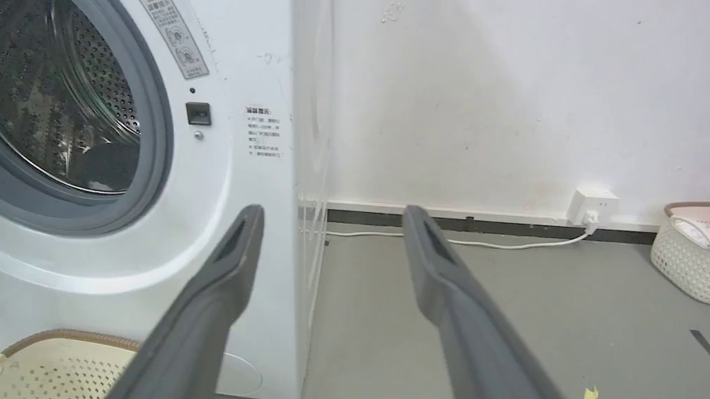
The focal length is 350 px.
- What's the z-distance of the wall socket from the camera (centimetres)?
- 92.0 centimetres
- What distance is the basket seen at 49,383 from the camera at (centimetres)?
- 47.2 centimetres
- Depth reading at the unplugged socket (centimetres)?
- This image doesn't seem to have an unplugged socket in it.
